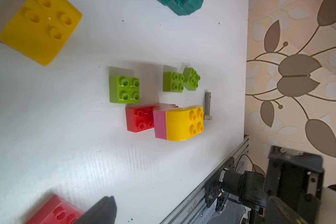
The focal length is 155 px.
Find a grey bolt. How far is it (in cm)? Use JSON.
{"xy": [207, 106], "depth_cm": 37.7}
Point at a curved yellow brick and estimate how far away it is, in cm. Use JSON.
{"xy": [40, 23], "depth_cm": 12.7}
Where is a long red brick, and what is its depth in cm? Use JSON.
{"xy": [50, 218], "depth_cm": 14.4}
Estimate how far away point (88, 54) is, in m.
0.17
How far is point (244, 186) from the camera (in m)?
0.42
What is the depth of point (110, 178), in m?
0.20
